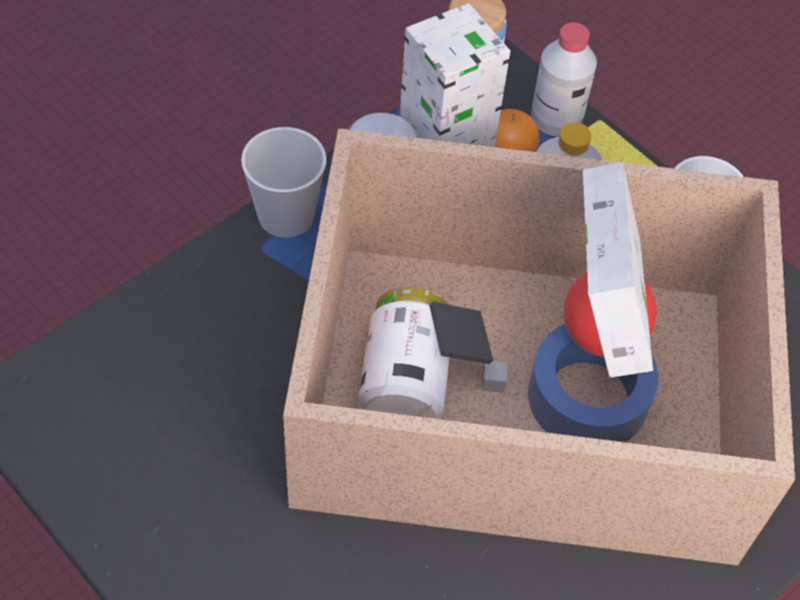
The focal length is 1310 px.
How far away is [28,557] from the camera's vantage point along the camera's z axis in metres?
1.791

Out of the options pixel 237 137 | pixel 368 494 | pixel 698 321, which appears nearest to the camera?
pixel 368 494

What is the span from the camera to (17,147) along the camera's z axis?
2192mm

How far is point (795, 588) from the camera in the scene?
181.7cm

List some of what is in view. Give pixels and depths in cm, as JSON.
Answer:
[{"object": "tile", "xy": [460, 333], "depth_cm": 118.9}, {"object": "block", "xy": [495, 377], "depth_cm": 122.1}]

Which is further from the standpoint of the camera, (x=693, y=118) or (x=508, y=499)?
(x=693, y=118)

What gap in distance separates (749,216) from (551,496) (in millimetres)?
332

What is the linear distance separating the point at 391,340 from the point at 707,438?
1.023 feet

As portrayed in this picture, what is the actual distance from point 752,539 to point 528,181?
372 mm

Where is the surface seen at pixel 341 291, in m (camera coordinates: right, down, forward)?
(-0.058, -0.008, 1.286)

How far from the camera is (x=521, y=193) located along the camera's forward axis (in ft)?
3.983

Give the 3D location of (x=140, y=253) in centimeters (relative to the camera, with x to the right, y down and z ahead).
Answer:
(-41.4, -7.4, 208.3)

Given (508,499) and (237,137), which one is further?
(237,137)

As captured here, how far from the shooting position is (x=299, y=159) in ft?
4.326

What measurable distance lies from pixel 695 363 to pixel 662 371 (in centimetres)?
3.5

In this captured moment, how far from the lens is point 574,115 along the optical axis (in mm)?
1399

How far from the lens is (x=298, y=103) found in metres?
2.275

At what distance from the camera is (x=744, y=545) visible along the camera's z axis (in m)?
1.118
